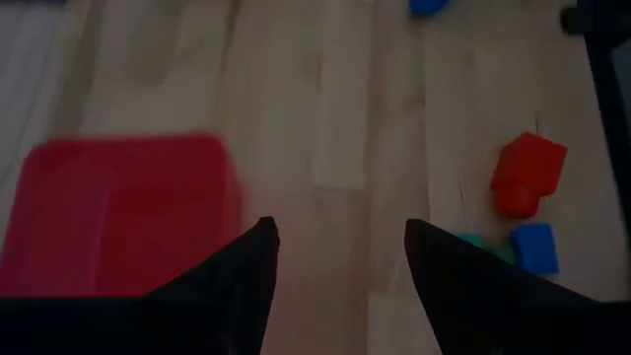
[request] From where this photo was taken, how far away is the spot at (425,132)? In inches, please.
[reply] 10.5 in.
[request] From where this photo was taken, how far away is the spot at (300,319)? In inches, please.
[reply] 8.9 in.
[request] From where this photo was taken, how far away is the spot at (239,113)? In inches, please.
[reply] 10.9 in.
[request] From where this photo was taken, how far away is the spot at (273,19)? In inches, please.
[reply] 12.0 in.
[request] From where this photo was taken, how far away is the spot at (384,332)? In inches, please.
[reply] 8.8 in.
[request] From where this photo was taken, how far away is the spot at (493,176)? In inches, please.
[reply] 9.9 in.
